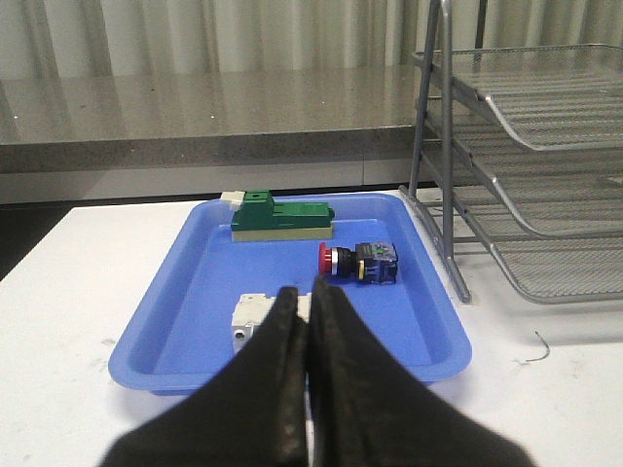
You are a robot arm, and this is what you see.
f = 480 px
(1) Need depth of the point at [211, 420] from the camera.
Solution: 63 millimetres.
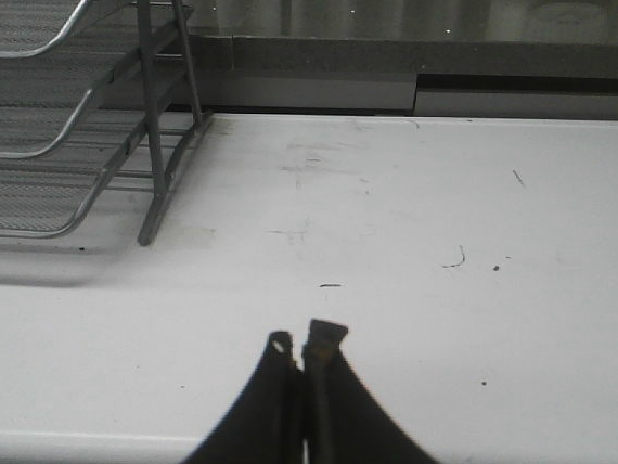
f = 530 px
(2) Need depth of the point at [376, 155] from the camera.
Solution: 581 millimetres.
